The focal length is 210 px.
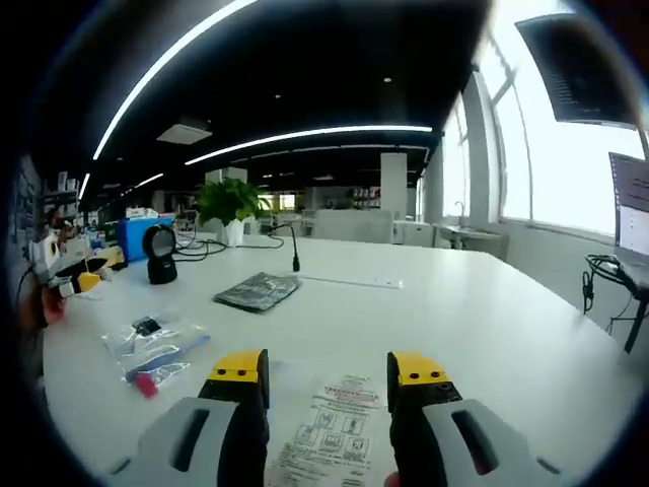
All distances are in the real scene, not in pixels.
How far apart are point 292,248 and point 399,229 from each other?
2.366 meters

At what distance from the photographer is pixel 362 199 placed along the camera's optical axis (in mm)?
5196

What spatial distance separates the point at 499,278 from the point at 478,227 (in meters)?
1.740

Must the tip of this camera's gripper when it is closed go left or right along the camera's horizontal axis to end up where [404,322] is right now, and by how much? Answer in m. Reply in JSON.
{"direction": "right", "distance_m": 0.088}

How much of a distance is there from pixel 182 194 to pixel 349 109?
15.651 ft

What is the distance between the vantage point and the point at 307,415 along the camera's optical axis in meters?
0.136

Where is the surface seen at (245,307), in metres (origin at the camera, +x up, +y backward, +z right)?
(-0.094, -0.323, -0.150)

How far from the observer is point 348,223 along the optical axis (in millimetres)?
1169

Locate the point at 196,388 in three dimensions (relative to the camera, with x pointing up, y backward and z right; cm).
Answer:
(-13.1, -14.0, -13.5)

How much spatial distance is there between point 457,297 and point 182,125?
431.5 centimetres

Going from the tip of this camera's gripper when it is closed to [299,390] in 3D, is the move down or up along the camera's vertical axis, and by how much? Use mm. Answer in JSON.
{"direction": "down", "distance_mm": 73}

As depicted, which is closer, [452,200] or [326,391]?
[326,391]

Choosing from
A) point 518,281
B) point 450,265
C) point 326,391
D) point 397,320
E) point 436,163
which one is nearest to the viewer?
point 326,391

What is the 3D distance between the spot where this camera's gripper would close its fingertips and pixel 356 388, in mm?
85

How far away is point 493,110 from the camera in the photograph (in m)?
1.346

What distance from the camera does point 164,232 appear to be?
37.9 cm

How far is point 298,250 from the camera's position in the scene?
805 mm

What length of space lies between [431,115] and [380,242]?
3251mm

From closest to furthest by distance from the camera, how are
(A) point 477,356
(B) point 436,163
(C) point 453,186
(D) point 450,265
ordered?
(A) point 477,356 < (D) point 450,265 < (C) point 453,186 < (B) point 436,163

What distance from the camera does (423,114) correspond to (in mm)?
2938

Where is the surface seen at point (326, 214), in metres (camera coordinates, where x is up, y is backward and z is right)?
(0.206, -1.220, -0.064)

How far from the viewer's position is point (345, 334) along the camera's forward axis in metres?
0.268

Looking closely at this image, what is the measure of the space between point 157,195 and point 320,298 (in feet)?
21.619

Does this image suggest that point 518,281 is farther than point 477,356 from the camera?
Yes

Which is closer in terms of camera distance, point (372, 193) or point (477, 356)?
point (477, 356)

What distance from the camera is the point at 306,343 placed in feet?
0.800

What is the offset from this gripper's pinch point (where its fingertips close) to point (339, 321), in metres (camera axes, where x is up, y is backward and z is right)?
(-0.048, -0.176, -0.008)
